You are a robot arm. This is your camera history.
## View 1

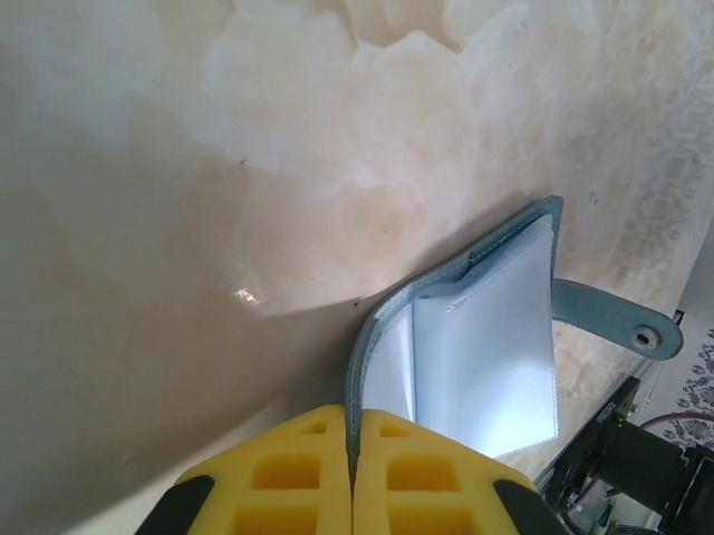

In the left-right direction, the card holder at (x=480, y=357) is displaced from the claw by 3.9 cm to the right.
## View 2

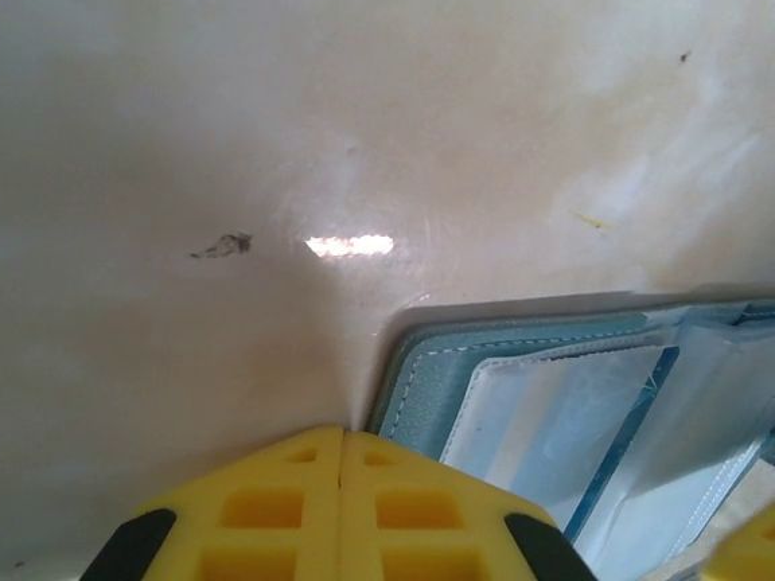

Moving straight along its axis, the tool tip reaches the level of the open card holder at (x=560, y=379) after 1.3 cm.
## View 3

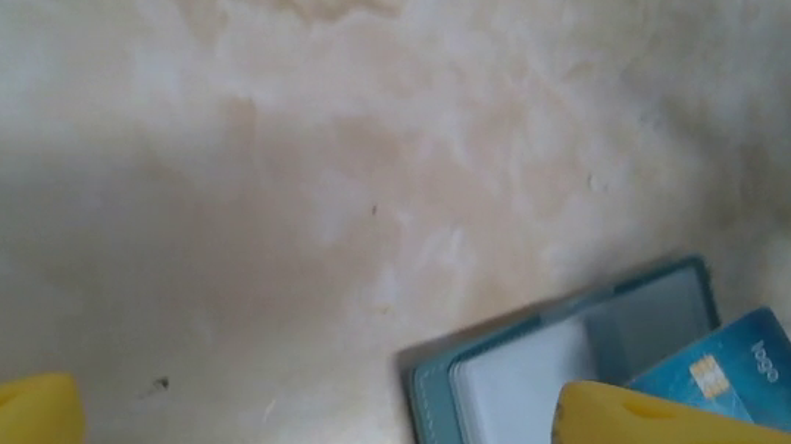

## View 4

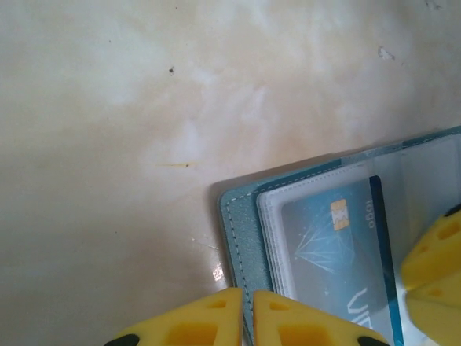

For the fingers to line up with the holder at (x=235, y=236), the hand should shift 0.4 cm to the left.
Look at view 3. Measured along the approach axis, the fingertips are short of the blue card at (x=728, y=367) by 6.3 cm.
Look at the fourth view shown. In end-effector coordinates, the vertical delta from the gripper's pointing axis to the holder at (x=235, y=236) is 1.5 cm up.
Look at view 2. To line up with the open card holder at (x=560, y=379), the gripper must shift right.
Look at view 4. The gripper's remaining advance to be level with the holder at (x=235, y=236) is 1.5 cm.
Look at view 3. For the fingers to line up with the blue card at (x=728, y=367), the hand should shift 12.3 cm to the right.
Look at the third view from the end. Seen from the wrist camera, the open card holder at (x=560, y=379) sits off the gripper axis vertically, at 0.7 cm up.
